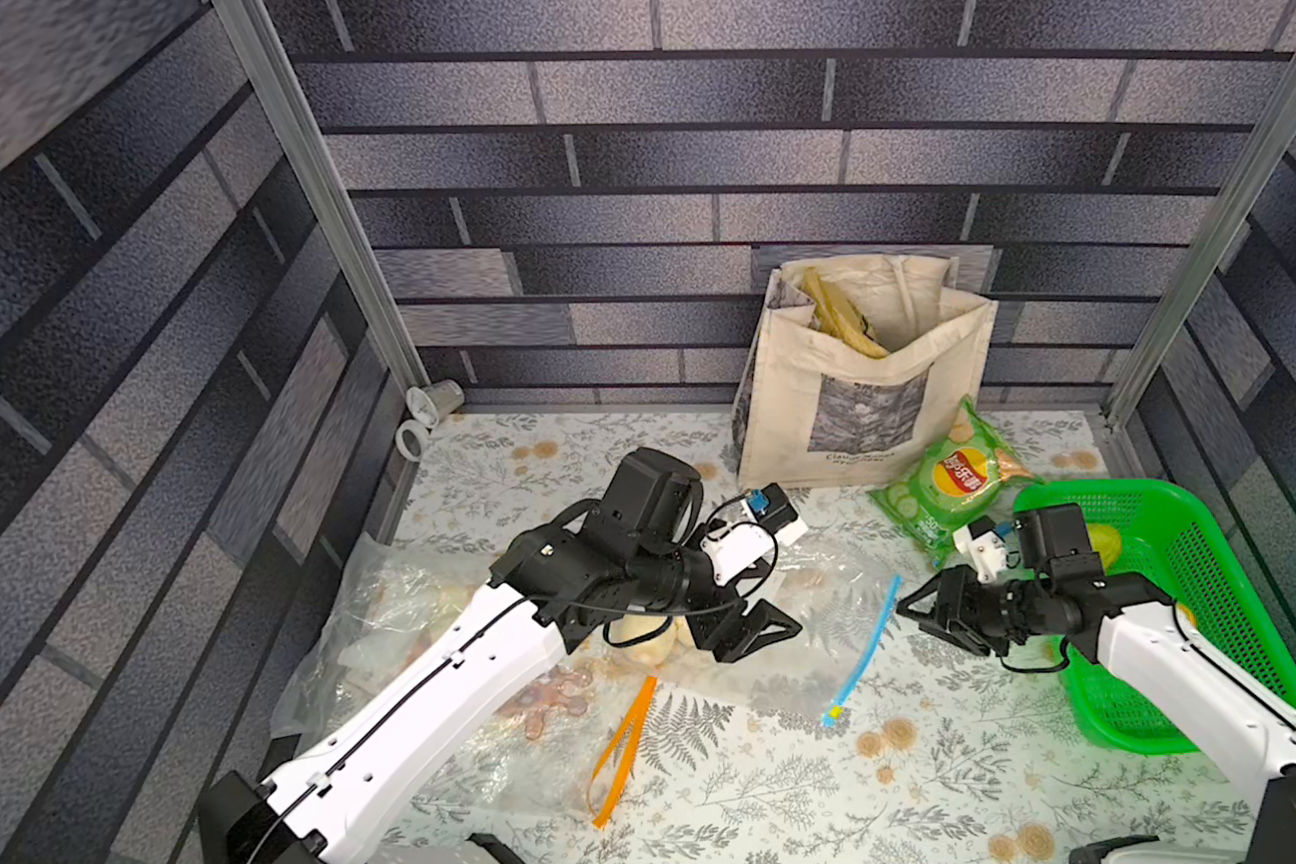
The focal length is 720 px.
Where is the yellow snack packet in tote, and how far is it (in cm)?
(838, 315), 96.7 cm
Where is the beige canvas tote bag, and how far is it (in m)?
(814, 414), 1.010 m
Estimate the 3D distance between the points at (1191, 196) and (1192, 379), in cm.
26.2
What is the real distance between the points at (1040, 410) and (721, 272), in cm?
60.2
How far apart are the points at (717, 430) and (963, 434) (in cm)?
40.0
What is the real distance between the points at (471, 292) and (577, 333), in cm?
16.7
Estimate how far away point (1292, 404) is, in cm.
88.0
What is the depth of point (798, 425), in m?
1.028
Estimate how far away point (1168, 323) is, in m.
1.110
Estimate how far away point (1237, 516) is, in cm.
97.8
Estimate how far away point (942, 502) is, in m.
1.022
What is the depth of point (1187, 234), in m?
1.024
